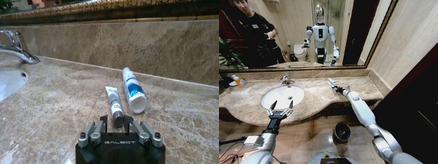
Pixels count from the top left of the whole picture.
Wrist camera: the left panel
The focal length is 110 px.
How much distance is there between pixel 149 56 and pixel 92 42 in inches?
8.46

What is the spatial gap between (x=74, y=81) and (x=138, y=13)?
0.833ft

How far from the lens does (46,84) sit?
378 millimetres

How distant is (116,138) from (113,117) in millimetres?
90

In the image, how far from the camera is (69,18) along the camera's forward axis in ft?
1.464

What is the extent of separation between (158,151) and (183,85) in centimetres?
24.7

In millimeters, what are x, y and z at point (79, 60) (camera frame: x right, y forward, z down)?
(-134, 489, -81)

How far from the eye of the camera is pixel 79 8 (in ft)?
1.309

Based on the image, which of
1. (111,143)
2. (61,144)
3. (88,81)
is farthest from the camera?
(88,81)

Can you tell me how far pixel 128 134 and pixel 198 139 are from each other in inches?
5.41

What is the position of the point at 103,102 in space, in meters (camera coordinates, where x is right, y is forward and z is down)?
(-0.017, 0.281, 0.034)

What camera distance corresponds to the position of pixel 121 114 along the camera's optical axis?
0.215 meters

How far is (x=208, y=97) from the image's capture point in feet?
0.854

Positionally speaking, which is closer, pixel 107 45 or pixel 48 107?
pixel 48 107

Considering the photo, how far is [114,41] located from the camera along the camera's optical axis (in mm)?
384

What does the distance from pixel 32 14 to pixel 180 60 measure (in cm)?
64.7

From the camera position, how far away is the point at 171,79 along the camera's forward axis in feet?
1.083

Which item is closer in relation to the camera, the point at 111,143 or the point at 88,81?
the point at 111,143

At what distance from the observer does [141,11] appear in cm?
31.2

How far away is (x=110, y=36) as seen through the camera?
0.387m

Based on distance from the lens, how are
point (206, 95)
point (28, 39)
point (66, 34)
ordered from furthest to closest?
point (28, 39), point (66, 34), point (206, 95)

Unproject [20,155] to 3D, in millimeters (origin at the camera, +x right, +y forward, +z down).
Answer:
(-155, 191, 90)

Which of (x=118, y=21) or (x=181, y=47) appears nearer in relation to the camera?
(x=181, y=47)
